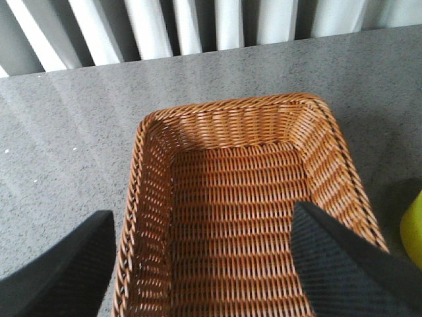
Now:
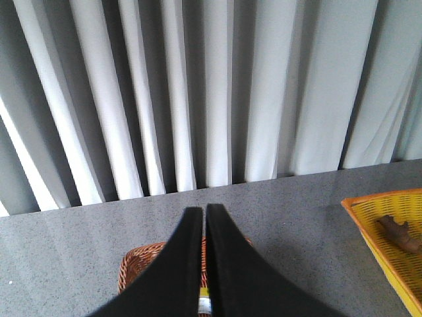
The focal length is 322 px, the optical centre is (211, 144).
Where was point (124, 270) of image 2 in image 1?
[141, 137]
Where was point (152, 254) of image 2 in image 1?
[181, 119]
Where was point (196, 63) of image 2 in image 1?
out of view
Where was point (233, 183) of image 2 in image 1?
[296, 38]
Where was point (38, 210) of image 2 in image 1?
[42, 70]
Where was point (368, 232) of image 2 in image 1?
out of view
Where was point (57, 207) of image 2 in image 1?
[65, 67]
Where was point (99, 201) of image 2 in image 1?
[117, 61]
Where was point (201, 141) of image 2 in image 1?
out of view
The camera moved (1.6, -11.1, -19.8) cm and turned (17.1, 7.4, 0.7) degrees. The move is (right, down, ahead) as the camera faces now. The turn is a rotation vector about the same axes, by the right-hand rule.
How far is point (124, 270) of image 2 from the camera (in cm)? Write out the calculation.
Match in image 1: (141, 137)
Lens distortion: small
With the camera's turn undone = (141, 137) rotated by (-17.1, -7.4, -0.7) degrees = (92, 238)
Parallax in x = 92 - 124 = -32 px
Pixels from centre = 92 - 211 = -119 px
Depth = (focal length × move right - pixels from centre × move ahead) / parallax = (322 × 1.6 - (-119) × (-19.8)) / (-32) = (515.2 - 2356.2) / (-32) = -1841 / (-32) = 57.5 cm
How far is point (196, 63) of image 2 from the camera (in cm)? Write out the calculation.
Match in image 1: out of view, so can't triangulate
Depth by eye ≈ 65.9 cm
